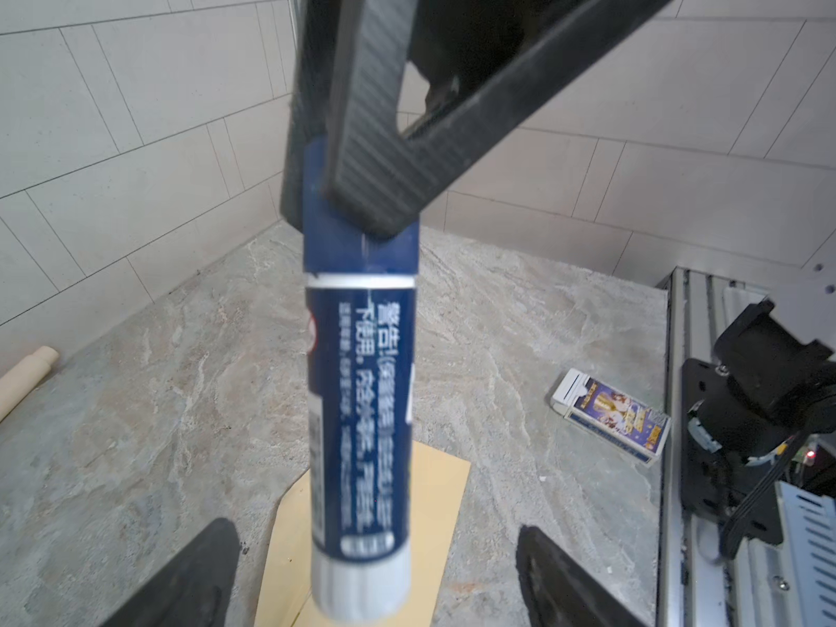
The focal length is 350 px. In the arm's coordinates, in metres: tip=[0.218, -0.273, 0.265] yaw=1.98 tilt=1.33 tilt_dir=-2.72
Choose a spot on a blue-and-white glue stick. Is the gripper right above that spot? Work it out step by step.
Blue-and-white glue stick: pixel (359, 268)
Where the gripper would land: (374, 536)
Error right in the image ≈ 0.000 m
Error up in the image ≈ 0.021 m
Image right, in the arm's axes = (cos(yaw), sin(yaw)) = (cos(1.98), sin(1.98)) = (-0.398, 0.917)
Image up, in the arm's axes = (-sin(yaw), cos(yaw)) = (-0.917, -0.398)
Move = error right * image right + error up * image up = 0.000 * (-0.398, 0.917) + 0.021 * (-0.917, -0.398) = (-0.019, -0.008) m
New position = tip + move = (0.218, -0.273) + (-0.019, -0.008) = (0.199, -0.281) m
Distance to move = sqrt((-0.019)^2 + (-0.008)^2) = 0.021 m
Lined up (within 0.02 m)? 0.021 >= 0.02, so no
